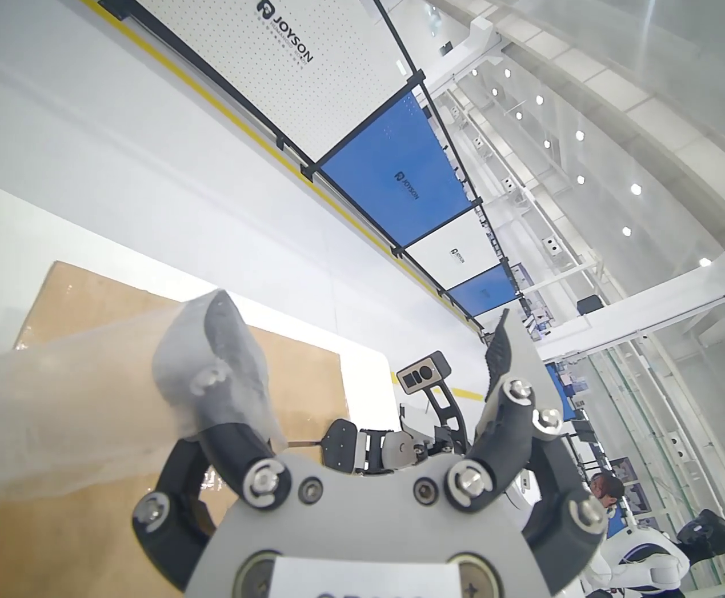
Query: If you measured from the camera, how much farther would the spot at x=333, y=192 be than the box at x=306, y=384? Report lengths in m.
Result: It's 2.44 metres farther away.
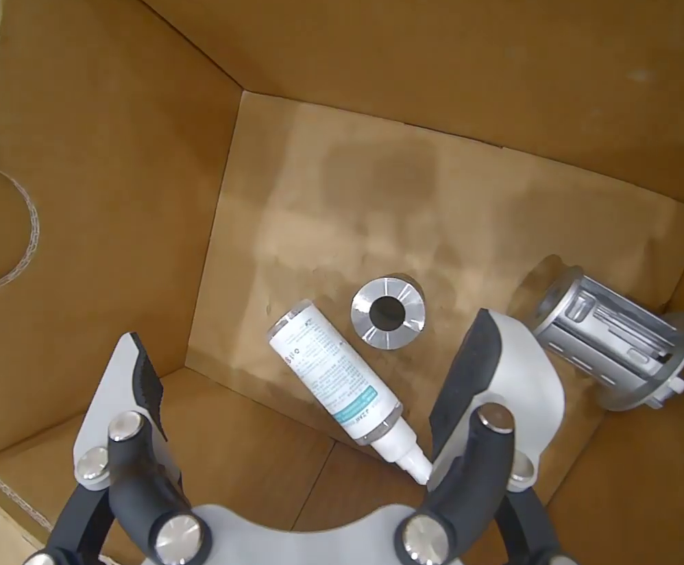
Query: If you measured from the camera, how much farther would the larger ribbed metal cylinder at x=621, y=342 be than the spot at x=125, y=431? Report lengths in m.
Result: It's 0.09 metres farther away.
